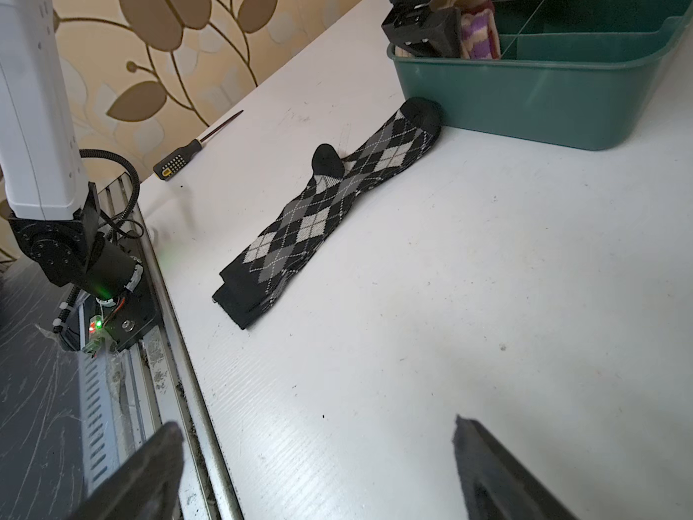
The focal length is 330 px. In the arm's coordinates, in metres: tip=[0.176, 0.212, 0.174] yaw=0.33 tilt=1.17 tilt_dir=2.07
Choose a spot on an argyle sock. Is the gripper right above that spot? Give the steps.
Argyle sock: at (256, 276)
Where the gripper would land: (410, 494)
Offset right in the image: about -0.133 m
Offset up in the image: about 0.187 m
Image right, in the arm's axes = (cos(yaw), sin(yaw)) = (cos(0.33), sin(0.33)) = (0.946, 0.324)
Image up, in the arm's axes = (-sin(yaw), cos(yaw)) = (-0.324, 0.946)
Move = offset right * image right + offset up * image up = -0.133 * (0.946, 0.324) + 0.187 * (-0.324, 0.946) = (-0.186, 0.134) m
Target = tip + move = (0.176, 0.212) + (-0.186, 0.134) = (-0.010, 0.346) m
Distance to move = sqrt((-0.186)^2 + 0.134^2) = 0.229 m
Lined up (within 0.02 m)? 0.229 >= 0.02, so no
